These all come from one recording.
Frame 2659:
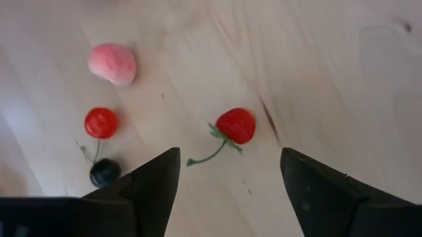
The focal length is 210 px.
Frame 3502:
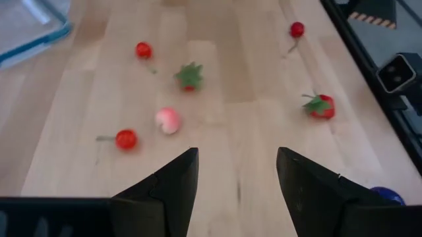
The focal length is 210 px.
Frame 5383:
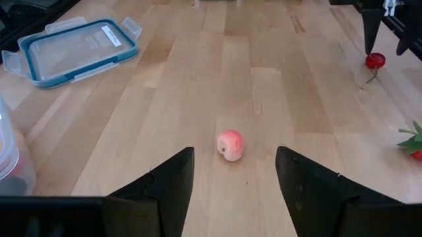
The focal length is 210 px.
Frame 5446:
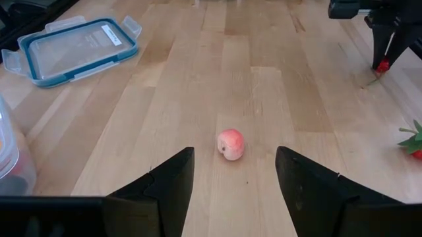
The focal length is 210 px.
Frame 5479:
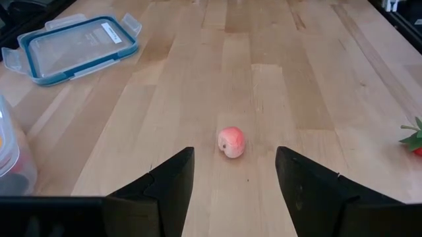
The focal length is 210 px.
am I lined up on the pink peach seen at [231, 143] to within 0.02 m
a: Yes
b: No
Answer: b
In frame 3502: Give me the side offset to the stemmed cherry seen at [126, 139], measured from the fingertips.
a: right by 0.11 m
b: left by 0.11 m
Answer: b
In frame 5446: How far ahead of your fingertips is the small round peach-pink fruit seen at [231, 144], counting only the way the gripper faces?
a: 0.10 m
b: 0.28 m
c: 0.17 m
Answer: a
